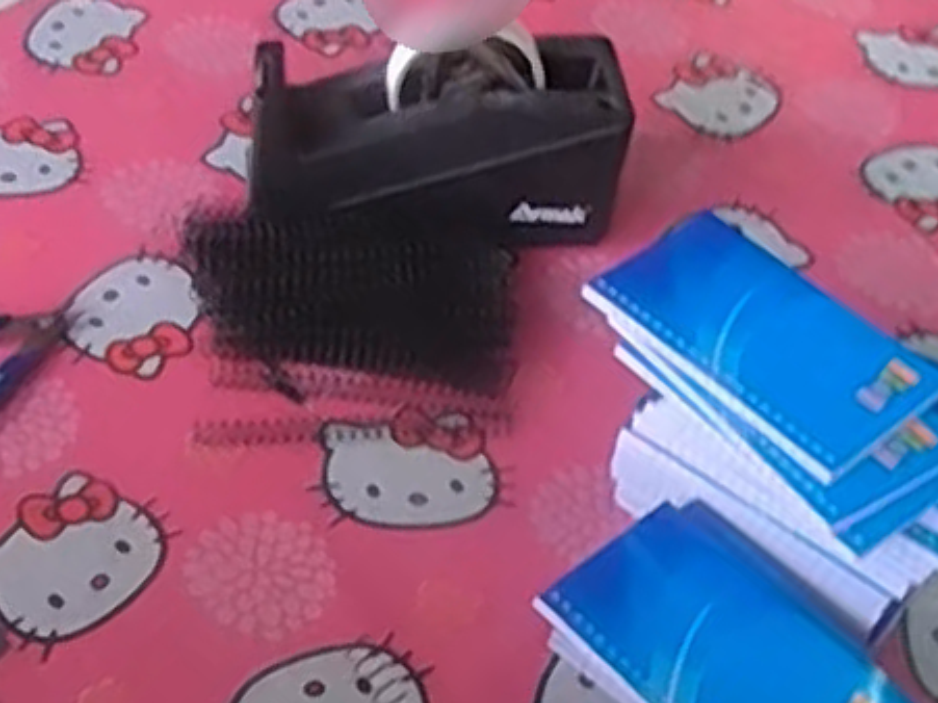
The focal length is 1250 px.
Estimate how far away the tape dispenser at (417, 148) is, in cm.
66.5
